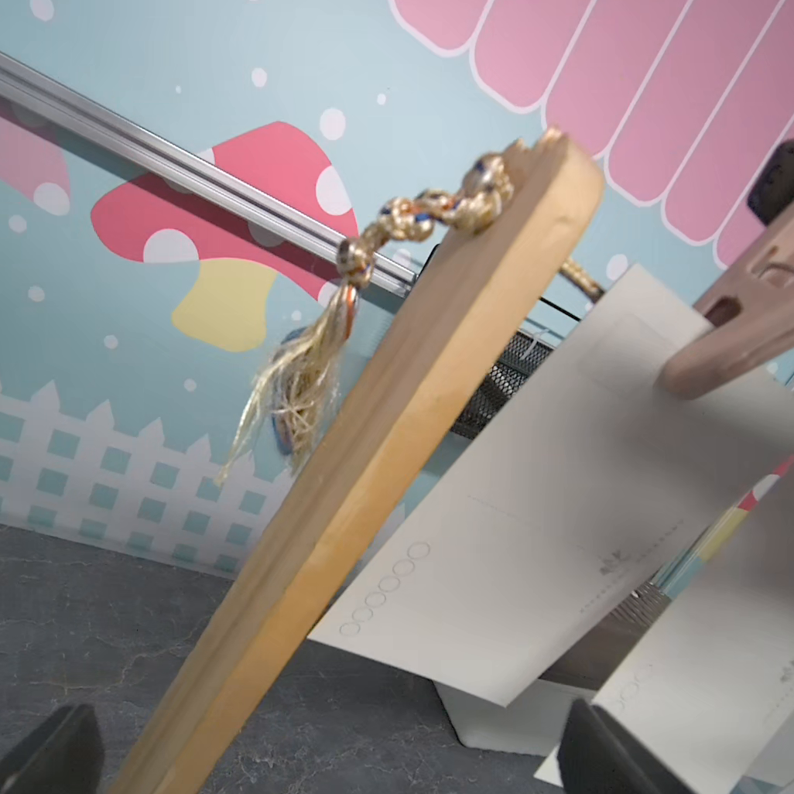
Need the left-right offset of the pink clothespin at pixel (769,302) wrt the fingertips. Should be 97 millimetres right.
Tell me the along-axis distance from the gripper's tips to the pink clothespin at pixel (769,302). Approx. 51 millimetres.
